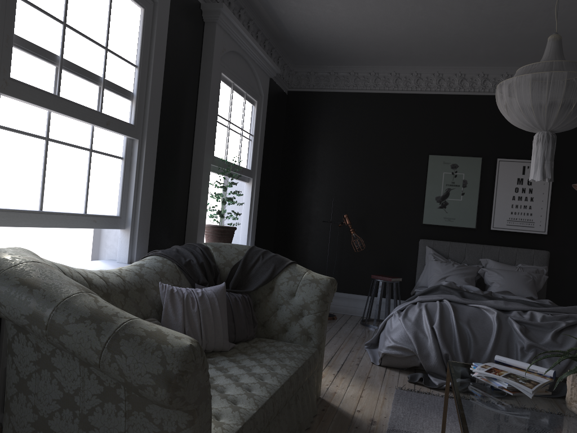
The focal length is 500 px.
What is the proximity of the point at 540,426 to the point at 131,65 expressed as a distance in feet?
11.6

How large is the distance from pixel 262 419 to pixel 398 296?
5549 millimetres

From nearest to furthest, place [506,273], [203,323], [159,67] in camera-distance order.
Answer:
[203,323] < [159,67] < [506,273]

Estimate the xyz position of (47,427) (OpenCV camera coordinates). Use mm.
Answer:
(-911, 757, 1886)

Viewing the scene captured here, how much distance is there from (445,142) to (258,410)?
611cm

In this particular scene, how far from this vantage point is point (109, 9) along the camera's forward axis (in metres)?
3.50

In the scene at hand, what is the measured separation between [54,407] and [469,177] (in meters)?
6.77

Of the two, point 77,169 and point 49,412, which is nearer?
point 49,412

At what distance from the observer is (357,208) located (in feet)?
25.9

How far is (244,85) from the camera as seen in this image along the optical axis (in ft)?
19.8

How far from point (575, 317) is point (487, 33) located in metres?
3.54

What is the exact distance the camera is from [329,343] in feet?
19.2

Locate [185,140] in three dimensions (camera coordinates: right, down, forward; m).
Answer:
(-1.02, -0.85, 4.95)

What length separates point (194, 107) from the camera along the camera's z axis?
508 centimetres

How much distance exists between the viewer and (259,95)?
21.7 ft

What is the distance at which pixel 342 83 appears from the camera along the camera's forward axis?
313 inches

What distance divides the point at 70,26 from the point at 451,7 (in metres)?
4.16

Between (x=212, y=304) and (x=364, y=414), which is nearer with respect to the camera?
(x=212, y=304)

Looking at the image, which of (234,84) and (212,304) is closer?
(212,304)

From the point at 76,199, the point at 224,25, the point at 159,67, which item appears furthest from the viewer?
the point at 224,25

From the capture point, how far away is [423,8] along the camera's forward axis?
5643mm

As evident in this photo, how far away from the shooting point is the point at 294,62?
7.94m

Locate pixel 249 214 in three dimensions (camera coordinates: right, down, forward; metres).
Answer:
(-0.52, -0.16, 6.67)
